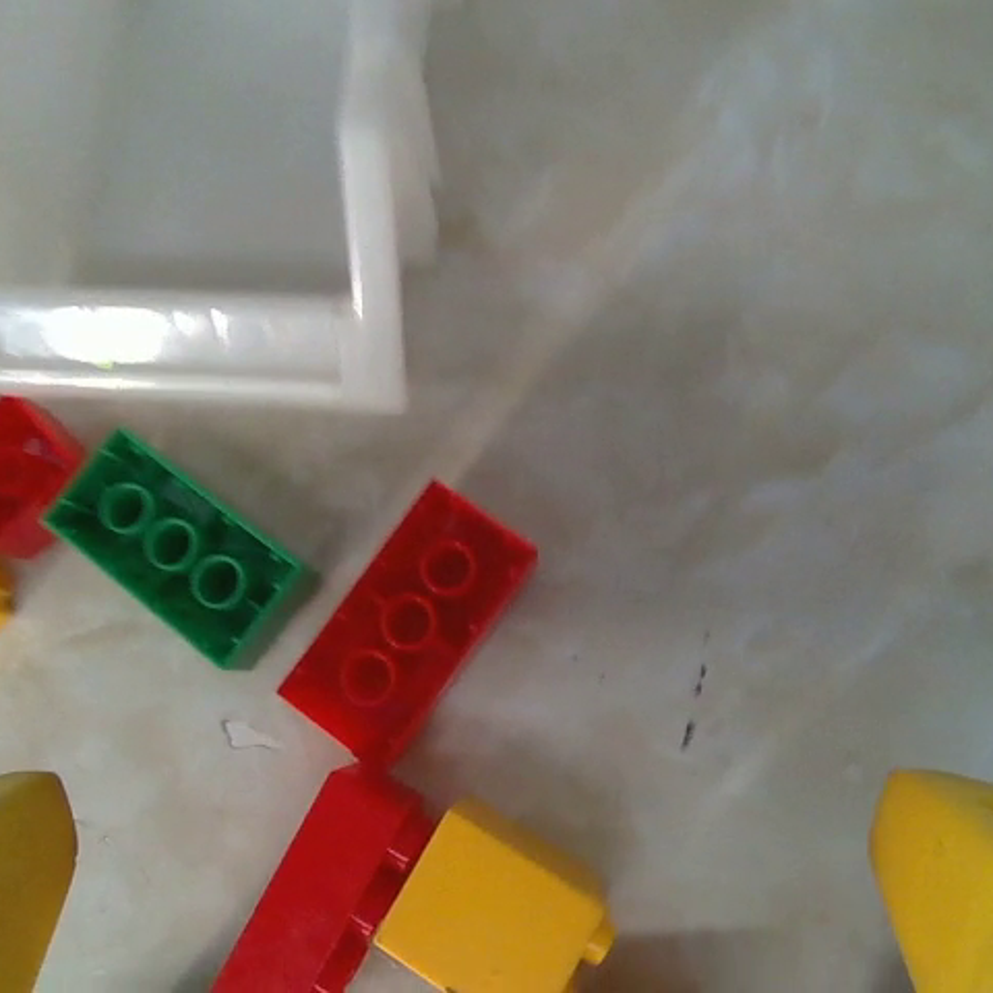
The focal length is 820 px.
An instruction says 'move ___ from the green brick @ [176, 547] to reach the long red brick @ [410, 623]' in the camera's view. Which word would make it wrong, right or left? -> Left.
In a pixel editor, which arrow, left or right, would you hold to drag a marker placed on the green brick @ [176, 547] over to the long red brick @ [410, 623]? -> Right.
